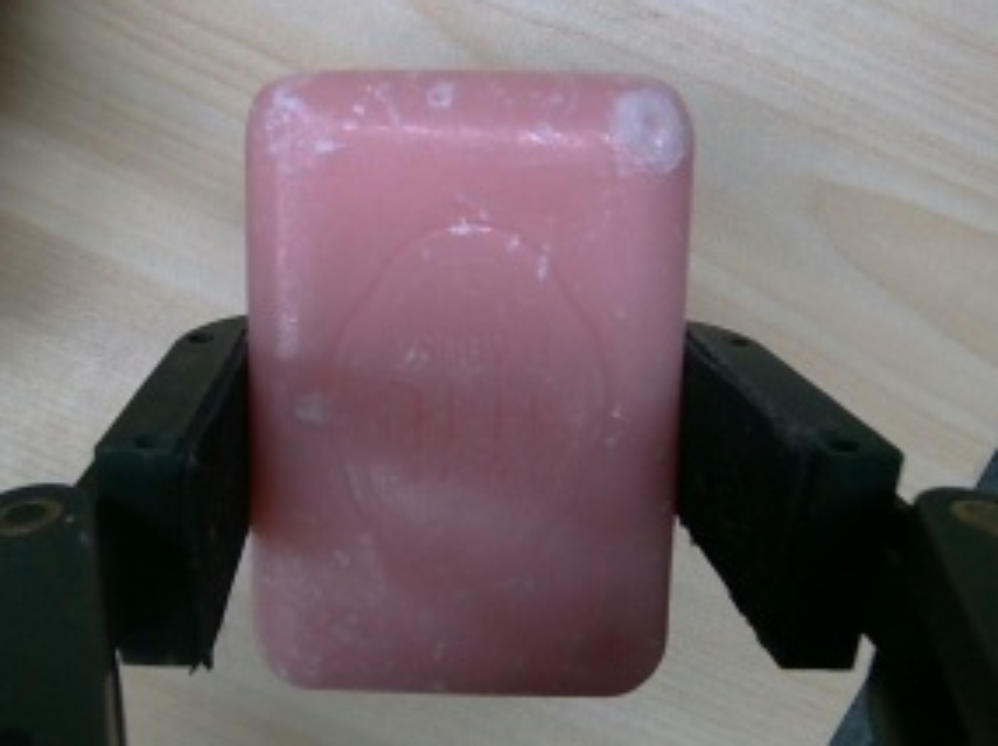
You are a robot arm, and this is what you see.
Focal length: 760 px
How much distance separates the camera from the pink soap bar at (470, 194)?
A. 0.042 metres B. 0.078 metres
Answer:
B. 0.078 metres
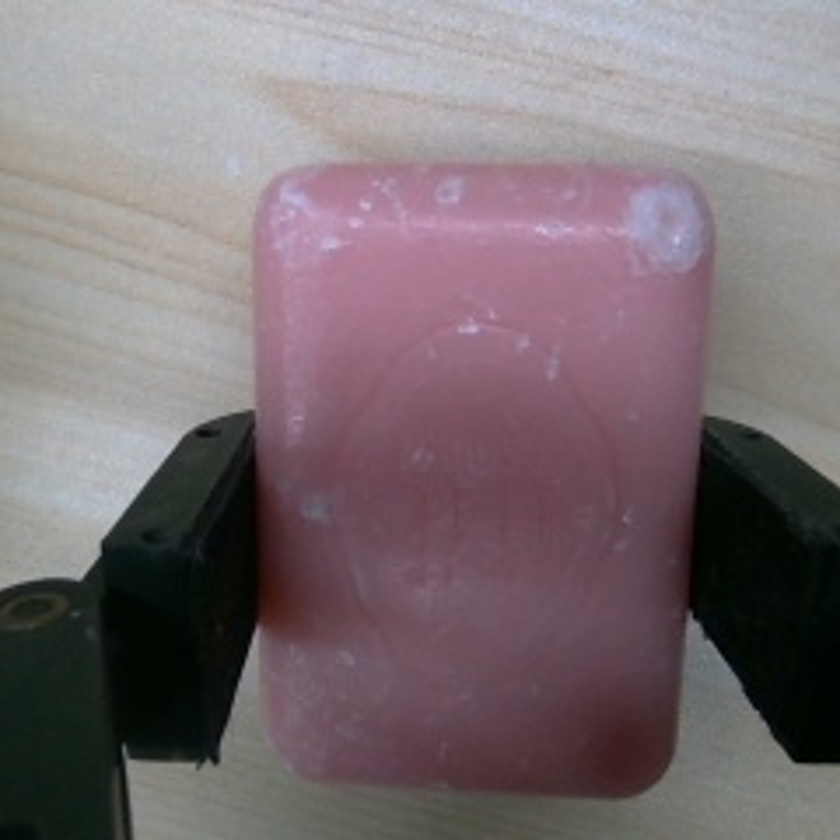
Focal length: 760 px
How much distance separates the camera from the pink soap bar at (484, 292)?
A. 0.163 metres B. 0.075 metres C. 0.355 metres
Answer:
B. 0.075 metres
